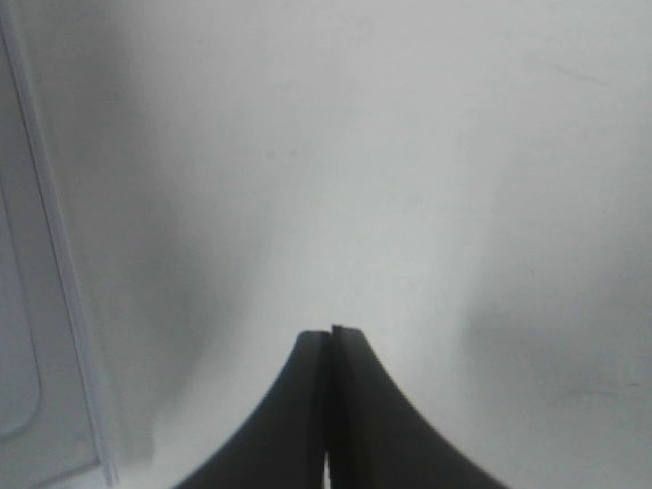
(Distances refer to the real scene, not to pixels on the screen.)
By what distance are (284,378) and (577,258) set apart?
0.420 feet

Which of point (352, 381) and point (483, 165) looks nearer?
point (352, 381)

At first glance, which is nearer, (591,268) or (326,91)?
(591,268)

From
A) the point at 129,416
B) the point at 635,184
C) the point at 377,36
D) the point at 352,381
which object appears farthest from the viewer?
the point at 129,416

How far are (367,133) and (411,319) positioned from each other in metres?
0.07

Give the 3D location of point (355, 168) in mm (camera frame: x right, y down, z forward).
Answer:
(11, -30, 219)

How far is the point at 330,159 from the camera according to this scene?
0.732 ft

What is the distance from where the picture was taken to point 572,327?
0.18 metres

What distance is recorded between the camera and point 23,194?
0.29 meters

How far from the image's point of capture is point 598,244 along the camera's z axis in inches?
7.23

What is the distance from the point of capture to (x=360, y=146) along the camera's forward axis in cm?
21.9

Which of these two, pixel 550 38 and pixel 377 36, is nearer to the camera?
pixel 550 38

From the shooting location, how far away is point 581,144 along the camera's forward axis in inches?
7.40

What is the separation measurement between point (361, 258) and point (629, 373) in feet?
0.31

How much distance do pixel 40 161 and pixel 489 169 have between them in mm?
221

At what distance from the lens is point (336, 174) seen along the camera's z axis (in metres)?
0.22

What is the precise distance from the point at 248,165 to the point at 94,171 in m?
0.08

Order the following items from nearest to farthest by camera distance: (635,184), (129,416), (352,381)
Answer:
(352,381), (635,184), (129,416)

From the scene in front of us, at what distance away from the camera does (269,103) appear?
0.776ft

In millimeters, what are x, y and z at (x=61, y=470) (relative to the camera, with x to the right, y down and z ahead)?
(-118, 101, 261)

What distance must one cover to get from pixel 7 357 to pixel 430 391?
0.665ft

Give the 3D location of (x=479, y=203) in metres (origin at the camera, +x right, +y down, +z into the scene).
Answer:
(0.054, -0.014, 0.199)

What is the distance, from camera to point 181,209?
0.816ft
